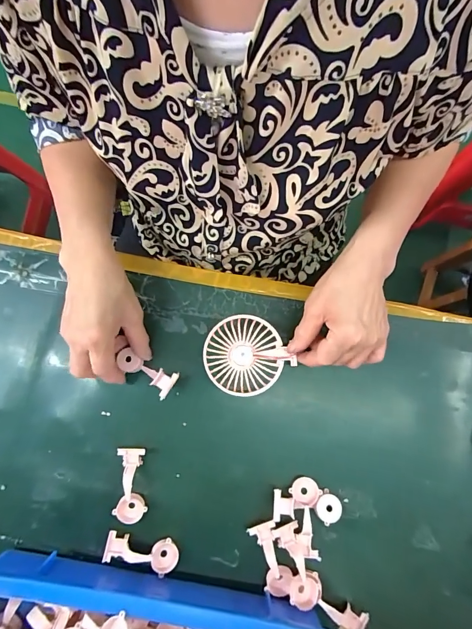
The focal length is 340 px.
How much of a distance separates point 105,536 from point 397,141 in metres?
0.465

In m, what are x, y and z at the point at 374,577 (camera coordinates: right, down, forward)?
(0.149, 0.284, 0.367)

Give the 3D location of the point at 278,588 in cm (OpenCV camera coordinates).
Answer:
(4.5, 29.1, 36.1)

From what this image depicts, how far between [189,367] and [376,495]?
25.8 centimetres

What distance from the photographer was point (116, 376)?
36.7 cm

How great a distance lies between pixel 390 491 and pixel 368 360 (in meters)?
0.157

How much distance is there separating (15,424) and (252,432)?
0.271 metres

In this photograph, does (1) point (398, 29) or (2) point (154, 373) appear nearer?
(1) point (398, 29)

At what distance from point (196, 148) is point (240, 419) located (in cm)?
28.7

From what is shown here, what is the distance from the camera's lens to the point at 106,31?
0.212 meters

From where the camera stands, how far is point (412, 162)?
346 mm

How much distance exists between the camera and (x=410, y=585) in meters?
0.366

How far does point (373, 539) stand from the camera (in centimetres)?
37.6

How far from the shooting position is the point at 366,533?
0.378 m

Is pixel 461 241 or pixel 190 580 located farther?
pixel 461 241

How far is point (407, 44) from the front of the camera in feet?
0.647

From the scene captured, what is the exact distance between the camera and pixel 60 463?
380 mm

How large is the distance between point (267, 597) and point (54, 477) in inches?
10.27

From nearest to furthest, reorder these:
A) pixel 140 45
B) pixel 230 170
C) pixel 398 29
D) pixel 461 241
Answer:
pixel 398 29 → pixel 140 45 → pixel 230 170 → pixel 461 241

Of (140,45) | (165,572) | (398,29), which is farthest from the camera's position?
(165,572)

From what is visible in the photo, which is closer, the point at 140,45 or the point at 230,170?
the point at 140,45

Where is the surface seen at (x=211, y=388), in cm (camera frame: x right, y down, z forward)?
(-2.9, 8.8, 40.2)

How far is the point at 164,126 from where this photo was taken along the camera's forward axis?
0.881ft
